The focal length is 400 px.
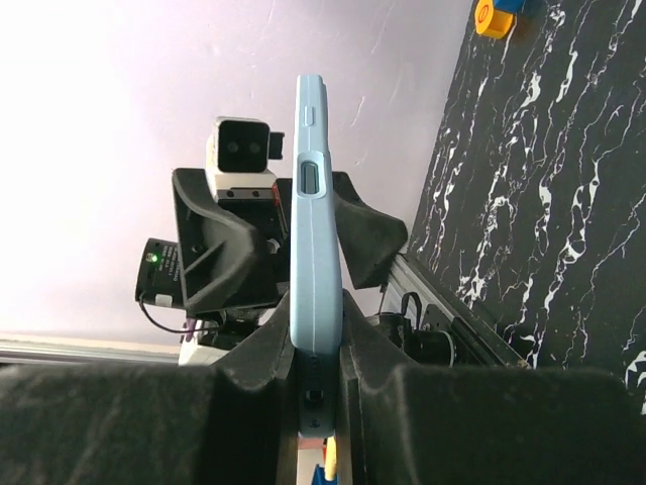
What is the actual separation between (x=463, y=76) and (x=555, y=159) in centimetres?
29.5

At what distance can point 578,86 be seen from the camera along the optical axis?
1.337ft

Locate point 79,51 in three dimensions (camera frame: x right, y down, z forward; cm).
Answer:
(-40.6, -32.4, 64.9)

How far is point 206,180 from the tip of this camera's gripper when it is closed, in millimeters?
163

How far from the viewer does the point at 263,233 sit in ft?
0.987

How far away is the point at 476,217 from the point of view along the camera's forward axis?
561 millimetres

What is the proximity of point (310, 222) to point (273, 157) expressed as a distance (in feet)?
0.782

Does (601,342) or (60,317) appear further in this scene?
(60,317)

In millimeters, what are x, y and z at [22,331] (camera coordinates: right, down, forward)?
(-618, 175, 803)

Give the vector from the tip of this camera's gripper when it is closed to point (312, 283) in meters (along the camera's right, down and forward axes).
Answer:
(-0.001, -0.011, -0.054)

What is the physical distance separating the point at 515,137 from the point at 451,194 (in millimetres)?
156

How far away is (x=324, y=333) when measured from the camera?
0.092 meters

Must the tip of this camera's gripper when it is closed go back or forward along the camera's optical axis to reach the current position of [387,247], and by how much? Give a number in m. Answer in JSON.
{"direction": "forward", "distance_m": 0.090}

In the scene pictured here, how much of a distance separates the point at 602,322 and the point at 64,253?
33.79 inches

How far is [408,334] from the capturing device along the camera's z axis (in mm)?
538

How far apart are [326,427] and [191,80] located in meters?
0.710

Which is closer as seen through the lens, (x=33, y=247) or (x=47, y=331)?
(x=33, y=247)

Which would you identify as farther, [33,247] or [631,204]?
[33,247]

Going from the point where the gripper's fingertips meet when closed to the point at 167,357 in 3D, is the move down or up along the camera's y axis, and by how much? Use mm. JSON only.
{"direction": "down", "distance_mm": 210}

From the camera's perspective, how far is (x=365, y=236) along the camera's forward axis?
25.7 cm

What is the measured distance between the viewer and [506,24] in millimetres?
542

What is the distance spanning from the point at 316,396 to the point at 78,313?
873 millimetres

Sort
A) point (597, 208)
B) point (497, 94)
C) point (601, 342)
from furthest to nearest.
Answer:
point (497, 94)
point (597, 208)
point (601, 342)

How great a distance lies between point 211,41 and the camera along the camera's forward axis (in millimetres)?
669

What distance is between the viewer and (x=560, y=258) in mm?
402

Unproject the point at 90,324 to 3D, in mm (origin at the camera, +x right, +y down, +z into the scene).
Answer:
(-486, 163, 816)

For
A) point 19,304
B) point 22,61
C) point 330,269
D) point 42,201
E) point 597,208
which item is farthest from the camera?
point 19,304
